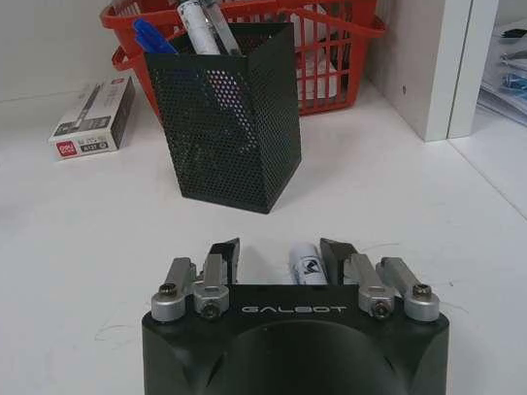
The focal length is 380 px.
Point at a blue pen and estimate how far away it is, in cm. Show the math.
Position in the image: (154, 35)
Edges: (134, 22), (162, 52)
Apparent span = sqrt((162 - 134)^2 + (52 - 22)^2) = 41 px
Physical span ≈ 2.2 cm
Depth = focal length * physical span / apparent span = 380 * 2.2 / 41 = 20.4 cm
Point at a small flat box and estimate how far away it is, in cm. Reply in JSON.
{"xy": [92, 115], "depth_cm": 37.6}
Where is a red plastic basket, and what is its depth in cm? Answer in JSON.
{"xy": [329, 21], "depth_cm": 30.2}
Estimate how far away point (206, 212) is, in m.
0.268
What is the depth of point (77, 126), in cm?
35.7
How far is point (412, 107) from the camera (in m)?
0.327
